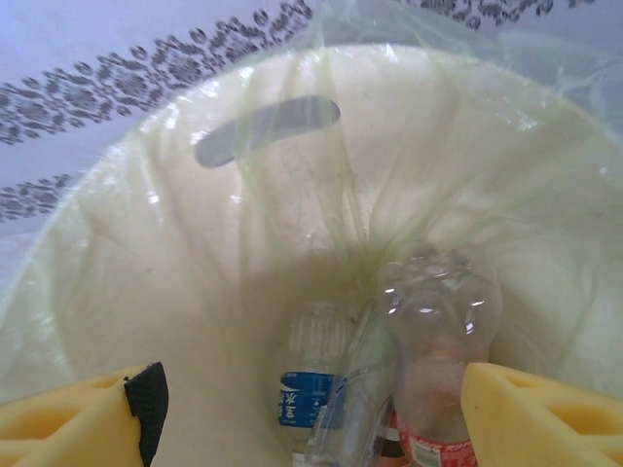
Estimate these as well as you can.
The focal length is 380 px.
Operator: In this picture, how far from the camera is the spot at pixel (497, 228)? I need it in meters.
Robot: 0.217
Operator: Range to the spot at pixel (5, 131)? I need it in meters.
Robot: 0.426
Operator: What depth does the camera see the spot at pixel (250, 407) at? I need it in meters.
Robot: 0.330
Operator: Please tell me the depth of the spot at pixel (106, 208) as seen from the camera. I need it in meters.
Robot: 0.204
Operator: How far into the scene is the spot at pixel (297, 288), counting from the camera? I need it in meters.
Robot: 0.366
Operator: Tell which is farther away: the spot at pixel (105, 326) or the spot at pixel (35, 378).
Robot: spot at pixel (105, 326)
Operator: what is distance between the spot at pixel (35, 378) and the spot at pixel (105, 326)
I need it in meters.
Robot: 0.046
